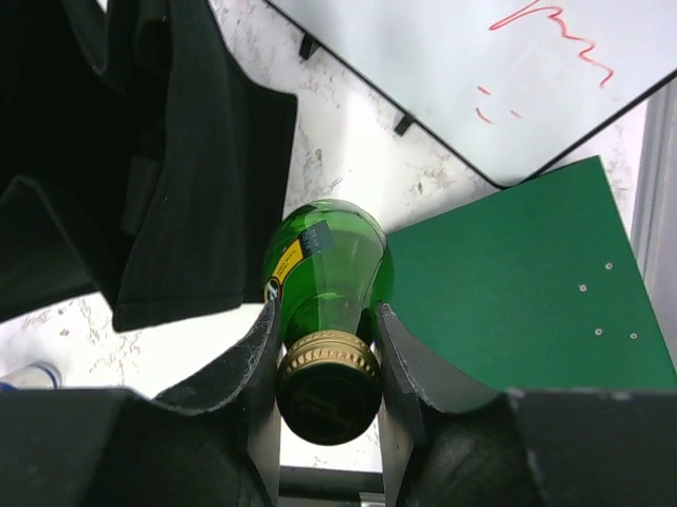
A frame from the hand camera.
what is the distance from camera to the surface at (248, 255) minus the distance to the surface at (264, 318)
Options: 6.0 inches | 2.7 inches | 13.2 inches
13.2 inches
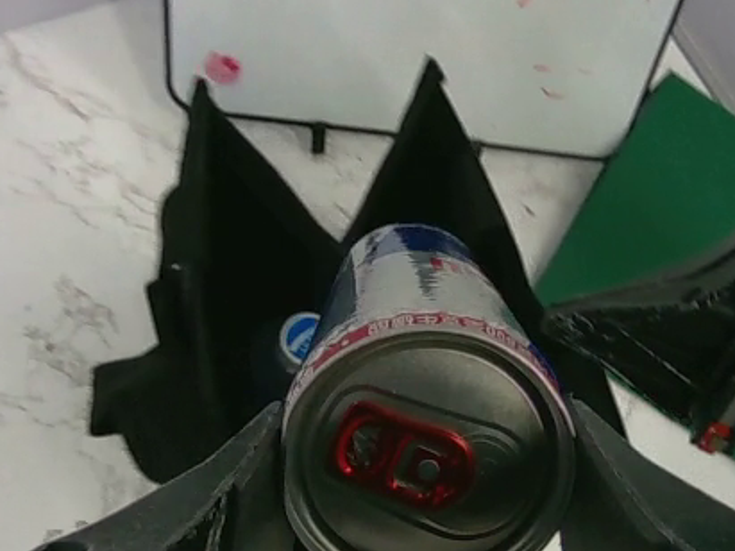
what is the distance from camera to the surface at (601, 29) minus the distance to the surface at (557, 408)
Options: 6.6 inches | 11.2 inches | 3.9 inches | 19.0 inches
19.0 inches
